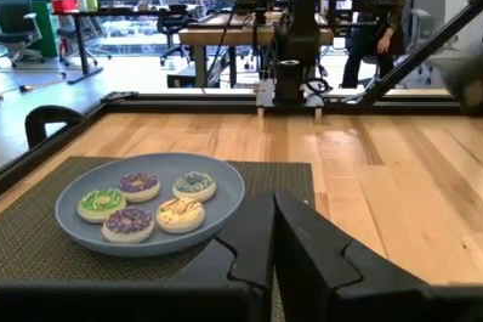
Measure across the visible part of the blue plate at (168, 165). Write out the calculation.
Actual size ≈ 19.1 cm
Edges: (57, 220), (244, 189)
Size in the image = √((244 - 57)² + (220 - 189)²) = 190 px
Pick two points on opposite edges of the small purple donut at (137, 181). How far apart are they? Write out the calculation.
Actual size ≈ 4.4 cm
Edges: (119, 182), (157, 182)
Size in the image = 157 - 119 = 38 px
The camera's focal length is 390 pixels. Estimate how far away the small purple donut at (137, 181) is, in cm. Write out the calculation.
Distance from the camera = focal length · actual size / size in the image = 390 · 4.4 / 38 = 45.2 cm
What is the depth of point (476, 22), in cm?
66.8
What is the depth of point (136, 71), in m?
4.191
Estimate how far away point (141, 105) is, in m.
0.783
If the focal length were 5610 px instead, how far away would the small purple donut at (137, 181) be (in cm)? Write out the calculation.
Distance from the camera = focal length · actual size / size in the image = 5610 · 4.4 / 38 = 649.6 cm
